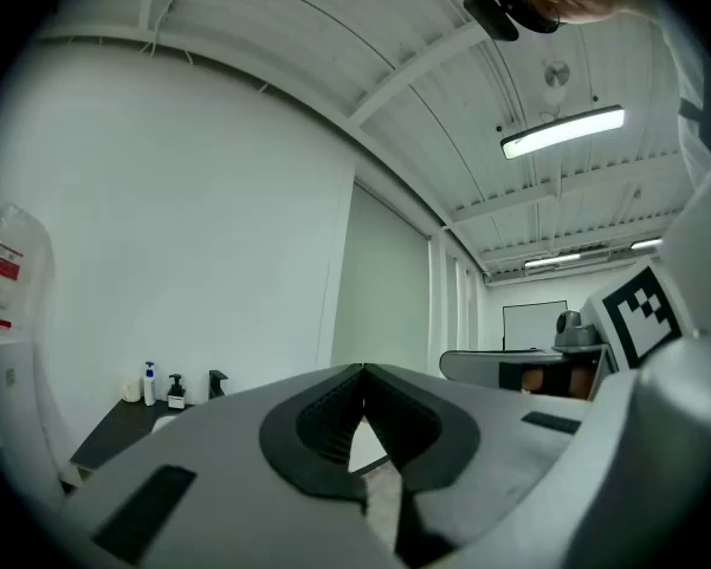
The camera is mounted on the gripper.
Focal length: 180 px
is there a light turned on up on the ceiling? yes, it's on
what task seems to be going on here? not clear, maybe handling the gripper near a sink
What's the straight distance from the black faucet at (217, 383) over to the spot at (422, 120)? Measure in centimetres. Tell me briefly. 231.8 cm or so.
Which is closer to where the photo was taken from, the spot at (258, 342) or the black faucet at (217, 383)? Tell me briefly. the black faucet at (217, 383)
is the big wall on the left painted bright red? no, that wall is white.
